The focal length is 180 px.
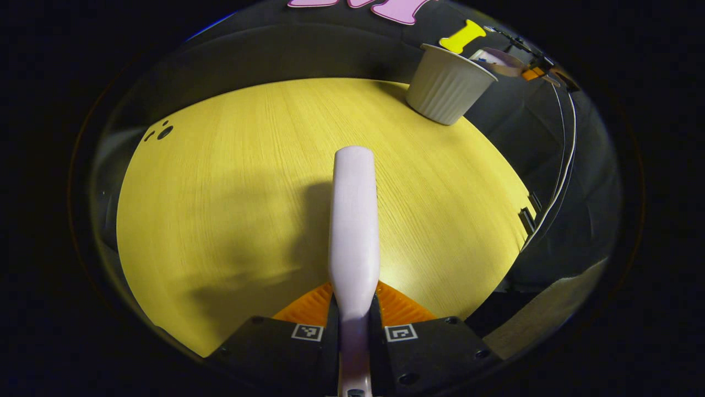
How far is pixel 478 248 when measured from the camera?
0.211 metres

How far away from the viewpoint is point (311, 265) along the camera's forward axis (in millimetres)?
160

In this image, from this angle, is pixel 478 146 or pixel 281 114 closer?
pixel 281 114

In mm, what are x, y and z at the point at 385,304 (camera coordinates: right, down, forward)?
(22, 77, 96)

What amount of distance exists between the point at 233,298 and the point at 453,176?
1.195ft

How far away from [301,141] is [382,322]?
9.65 inches

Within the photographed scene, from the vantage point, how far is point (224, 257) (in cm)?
13.8

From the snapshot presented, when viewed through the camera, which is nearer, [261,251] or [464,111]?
[261,251]

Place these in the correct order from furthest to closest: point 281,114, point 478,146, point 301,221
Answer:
point 478,146, point 281,114, point 301,221

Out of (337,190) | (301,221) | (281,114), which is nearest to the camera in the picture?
(337,190)

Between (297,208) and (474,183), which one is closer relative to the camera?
(297,208)

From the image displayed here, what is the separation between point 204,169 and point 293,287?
0.202 meters

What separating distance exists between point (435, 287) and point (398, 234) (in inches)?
3.65

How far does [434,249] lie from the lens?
196mm

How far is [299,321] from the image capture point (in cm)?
7.5

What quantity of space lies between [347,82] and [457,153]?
320 millimetres

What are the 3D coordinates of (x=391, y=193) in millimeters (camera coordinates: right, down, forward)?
(50, -11, 219)

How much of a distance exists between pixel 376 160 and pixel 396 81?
407mm

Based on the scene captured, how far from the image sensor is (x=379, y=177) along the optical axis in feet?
0.743

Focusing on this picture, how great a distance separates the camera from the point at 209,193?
0.161m

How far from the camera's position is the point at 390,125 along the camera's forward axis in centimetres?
28.9

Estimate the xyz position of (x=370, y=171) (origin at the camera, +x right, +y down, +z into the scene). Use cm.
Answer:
(1.5, -2.7, 13.7)

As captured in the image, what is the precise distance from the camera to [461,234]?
0.705ft
